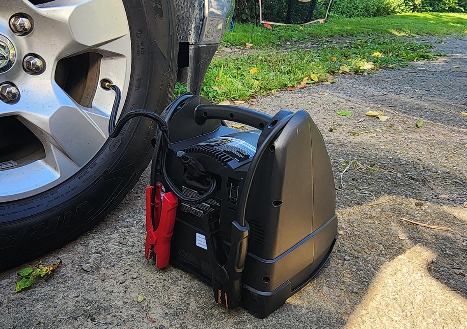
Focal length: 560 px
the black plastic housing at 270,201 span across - 26.7 centimeters
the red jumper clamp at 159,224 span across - 4.5 centimeters
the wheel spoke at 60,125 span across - 9.2 centimeters
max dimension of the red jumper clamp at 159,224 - 14.0 centimeters
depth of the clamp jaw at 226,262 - 86.9 centimeters
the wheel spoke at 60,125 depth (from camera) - 98.3 centimeters
